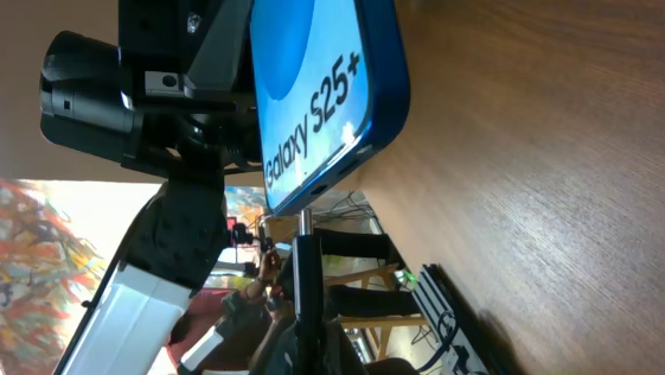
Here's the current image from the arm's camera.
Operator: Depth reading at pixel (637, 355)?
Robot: 30.2 cm.
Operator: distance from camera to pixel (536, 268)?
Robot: 39.7 cm.
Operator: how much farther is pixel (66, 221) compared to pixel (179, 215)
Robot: 183.5 cm.
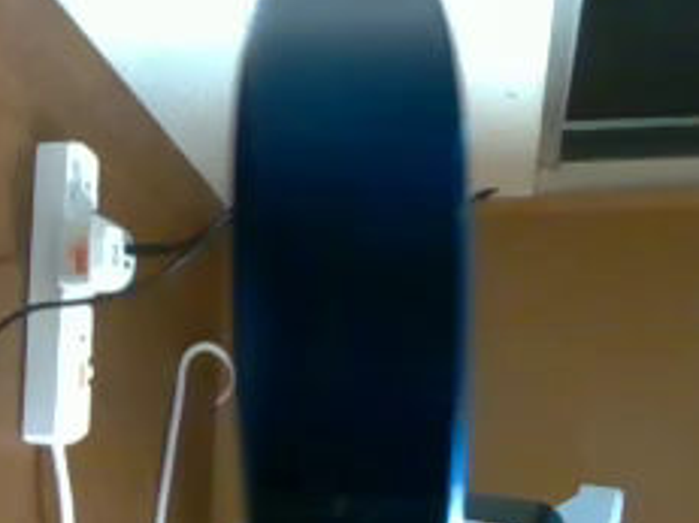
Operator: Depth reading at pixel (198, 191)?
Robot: 99.8 cm.
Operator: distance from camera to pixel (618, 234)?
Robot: 106.2 cm.
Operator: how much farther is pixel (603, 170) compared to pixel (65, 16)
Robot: 39.5 cm.
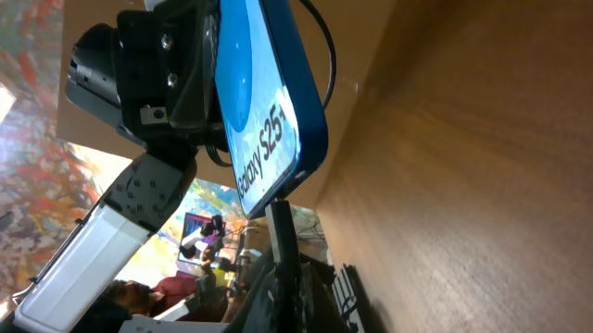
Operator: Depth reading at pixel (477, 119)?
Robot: 38.7 cm.
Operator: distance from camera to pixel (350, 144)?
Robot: 79.8 cm.
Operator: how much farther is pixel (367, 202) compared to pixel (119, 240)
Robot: 33.6 cm.
